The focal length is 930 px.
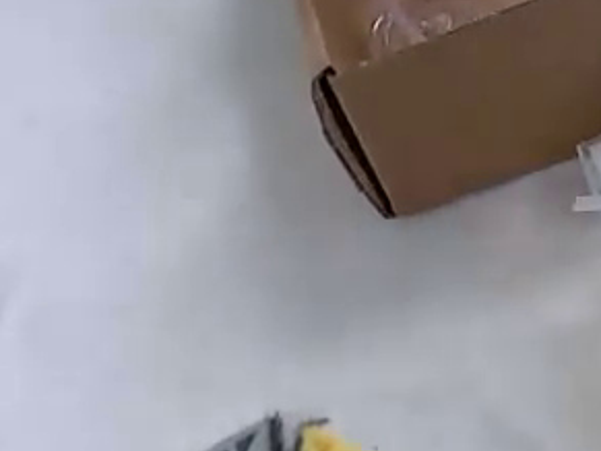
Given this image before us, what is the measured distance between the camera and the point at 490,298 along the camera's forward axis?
9.76 inches

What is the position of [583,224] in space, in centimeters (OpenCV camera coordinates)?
(7.6, 0.0, 24.8)

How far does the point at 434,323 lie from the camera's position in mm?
251

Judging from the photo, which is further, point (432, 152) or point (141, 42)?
point (141, 42)

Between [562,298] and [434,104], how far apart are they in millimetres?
60

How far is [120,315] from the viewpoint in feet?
0.971

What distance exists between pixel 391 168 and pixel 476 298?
42mm

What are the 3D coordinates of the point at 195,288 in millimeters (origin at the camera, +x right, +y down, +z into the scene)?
(-33, 20, 291)

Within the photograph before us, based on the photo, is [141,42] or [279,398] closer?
[279,398]

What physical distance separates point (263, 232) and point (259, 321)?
0.032 meters

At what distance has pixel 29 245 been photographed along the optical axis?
1.077 ft

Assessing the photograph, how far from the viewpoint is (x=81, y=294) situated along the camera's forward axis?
1.006 ft

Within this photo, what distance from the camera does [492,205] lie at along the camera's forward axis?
10.41 inches

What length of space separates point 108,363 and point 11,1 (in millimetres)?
202

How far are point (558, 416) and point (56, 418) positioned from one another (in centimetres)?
14.8

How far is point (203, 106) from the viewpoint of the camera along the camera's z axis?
0.337m

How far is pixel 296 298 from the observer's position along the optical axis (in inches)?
10.80

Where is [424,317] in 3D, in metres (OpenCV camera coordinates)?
(0.034, 0.025, 0.253)

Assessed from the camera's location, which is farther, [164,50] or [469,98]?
[164,50]

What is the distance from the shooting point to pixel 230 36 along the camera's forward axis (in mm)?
354

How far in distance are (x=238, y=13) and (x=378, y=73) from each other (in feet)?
0.485
